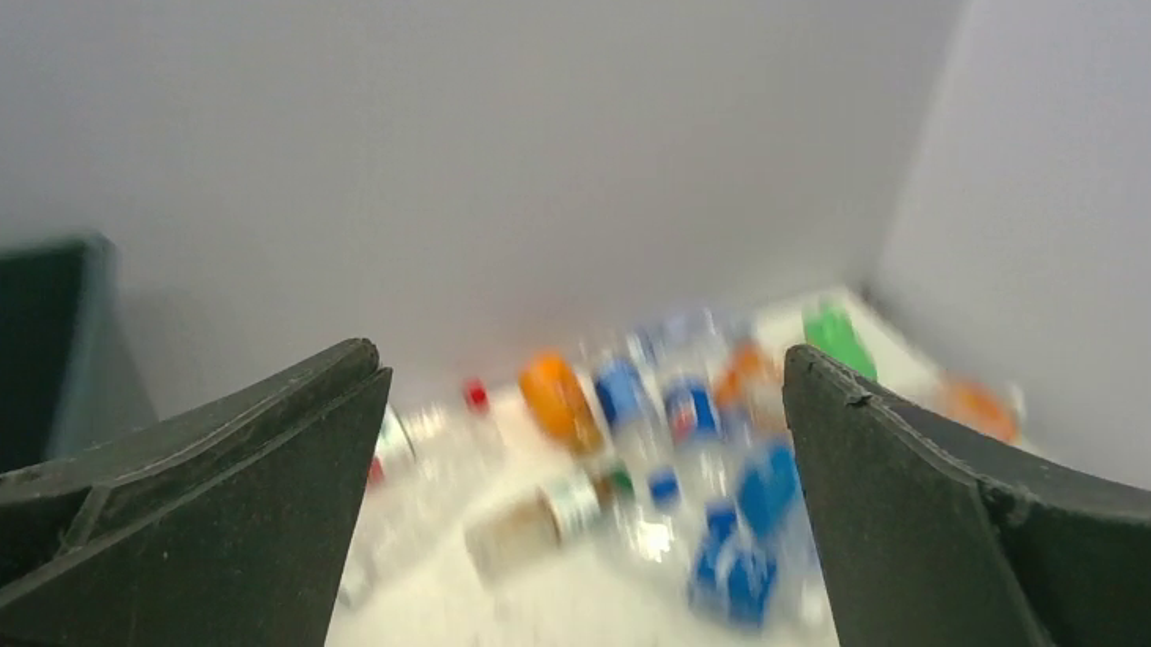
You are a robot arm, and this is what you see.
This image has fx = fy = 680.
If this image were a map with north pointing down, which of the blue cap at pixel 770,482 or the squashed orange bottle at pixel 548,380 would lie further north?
The blue cap
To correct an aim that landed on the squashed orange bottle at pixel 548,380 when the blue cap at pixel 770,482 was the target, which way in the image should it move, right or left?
Right
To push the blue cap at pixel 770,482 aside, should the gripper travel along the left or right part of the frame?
Right
